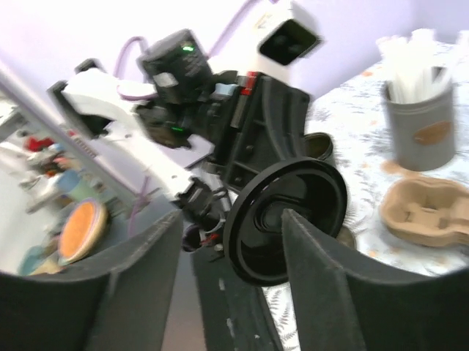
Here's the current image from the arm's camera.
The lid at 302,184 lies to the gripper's right.
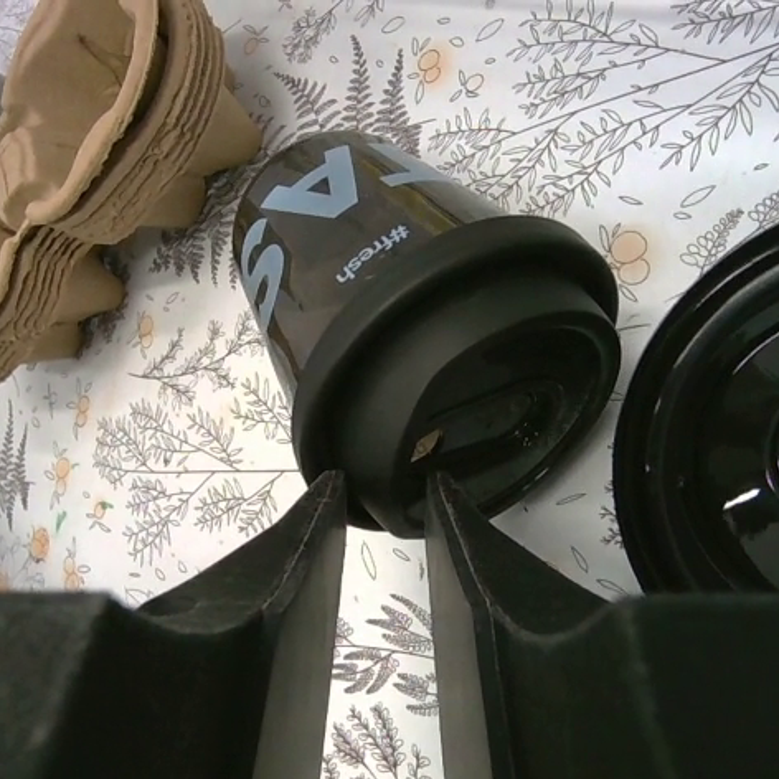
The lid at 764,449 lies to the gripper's right.
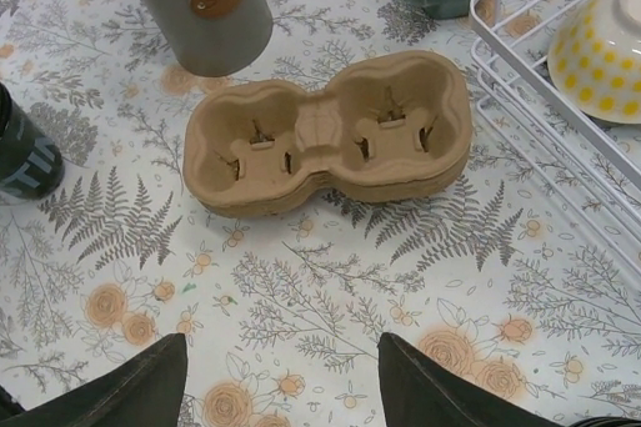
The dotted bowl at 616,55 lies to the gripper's right.
